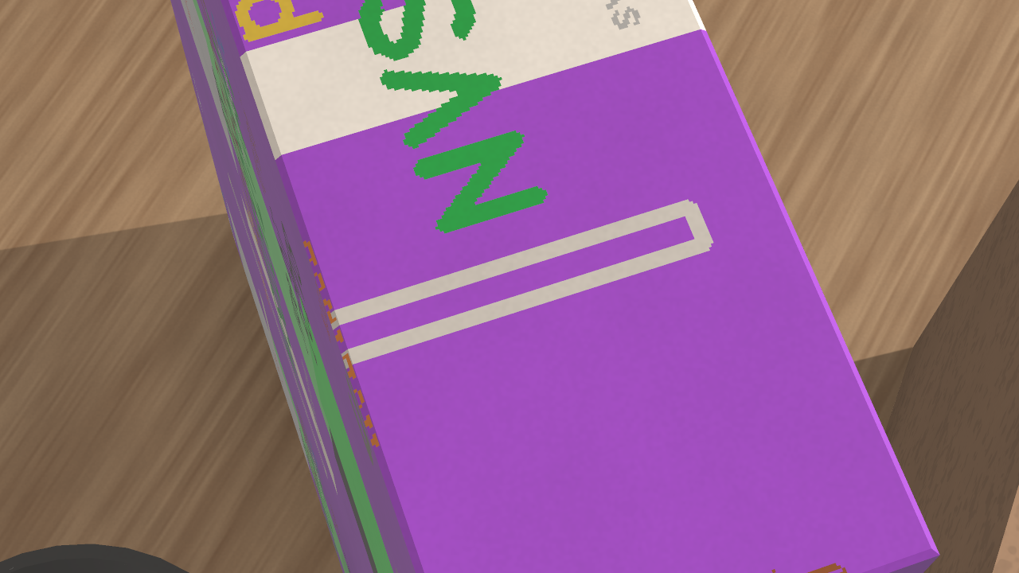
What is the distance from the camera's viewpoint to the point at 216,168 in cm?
48.3

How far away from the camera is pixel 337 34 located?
21.9 cm

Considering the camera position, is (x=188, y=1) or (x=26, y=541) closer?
(x=188, y=1)

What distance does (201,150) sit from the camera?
0.55 m

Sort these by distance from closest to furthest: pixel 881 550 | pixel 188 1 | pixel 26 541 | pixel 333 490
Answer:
pixel 881 550, pixel 188 1, pixel 333 490, pixel 26 541

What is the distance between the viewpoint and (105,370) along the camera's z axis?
526mm

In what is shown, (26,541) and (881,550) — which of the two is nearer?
(881,550)

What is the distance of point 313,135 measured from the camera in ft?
0.70

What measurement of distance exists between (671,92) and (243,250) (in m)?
0.28

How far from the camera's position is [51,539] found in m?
0.51

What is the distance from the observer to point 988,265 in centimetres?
43.2

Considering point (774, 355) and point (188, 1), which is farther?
point (188, 1)

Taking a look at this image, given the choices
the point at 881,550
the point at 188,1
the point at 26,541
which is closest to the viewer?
the point at 881,550

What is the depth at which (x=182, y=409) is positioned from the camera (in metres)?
0.52

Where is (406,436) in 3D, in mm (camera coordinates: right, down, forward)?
(-11, 16, 201)

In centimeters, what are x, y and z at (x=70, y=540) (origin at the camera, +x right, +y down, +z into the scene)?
(-11.7, 6.8, 50.8)

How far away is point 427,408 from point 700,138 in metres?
0.04

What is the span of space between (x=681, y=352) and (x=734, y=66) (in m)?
0.37

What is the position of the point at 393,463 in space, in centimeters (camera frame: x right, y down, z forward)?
(-1.2, 1.8, 19.9)

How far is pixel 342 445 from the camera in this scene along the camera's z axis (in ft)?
0.89

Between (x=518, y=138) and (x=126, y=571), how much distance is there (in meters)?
0.22

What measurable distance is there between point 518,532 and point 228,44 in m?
0.08

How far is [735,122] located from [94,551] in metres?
0.22
